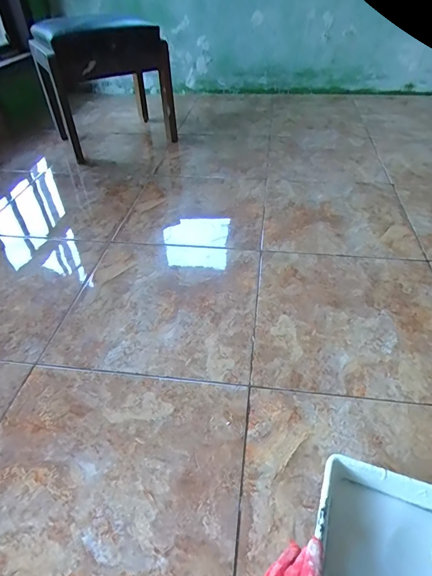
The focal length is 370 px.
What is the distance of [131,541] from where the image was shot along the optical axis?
1.551 ft

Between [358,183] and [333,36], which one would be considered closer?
[358,183]

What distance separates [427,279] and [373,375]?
327mm

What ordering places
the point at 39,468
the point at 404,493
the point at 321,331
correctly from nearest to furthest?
the point at 404,493
the point at 39,468
the point at 321,331

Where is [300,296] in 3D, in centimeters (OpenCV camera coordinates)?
(18.5, 1.9, 80.7)

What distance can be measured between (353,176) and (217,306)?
0.752 meters

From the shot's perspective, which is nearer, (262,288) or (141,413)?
(141,413)

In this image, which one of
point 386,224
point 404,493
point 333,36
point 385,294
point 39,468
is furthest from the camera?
point 333,36

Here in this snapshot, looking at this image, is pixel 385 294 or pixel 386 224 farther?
pixel 386 224

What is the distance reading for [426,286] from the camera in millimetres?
818

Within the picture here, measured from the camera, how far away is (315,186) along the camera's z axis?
117.2 cm

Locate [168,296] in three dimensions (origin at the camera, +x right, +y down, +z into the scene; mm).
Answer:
(-106, 19, 816)

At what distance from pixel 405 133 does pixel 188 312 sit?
1.337 meters

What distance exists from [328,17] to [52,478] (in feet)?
7.060

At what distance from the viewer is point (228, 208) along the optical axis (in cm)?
110.3

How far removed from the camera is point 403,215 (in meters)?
1.036

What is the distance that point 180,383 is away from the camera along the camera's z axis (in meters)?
0.645

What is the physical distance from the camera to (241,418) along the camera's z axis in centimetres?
59.3

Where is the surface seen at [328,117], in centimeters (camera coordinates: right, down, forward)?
(51.8, -78.6, 168.5)

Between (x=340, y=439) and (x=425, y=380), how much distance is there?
0.200 metres

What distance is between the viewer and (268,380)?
64.5cm

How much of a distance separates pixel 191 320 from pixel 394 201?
0.758m

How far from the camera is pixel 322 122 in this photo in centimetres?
164.8
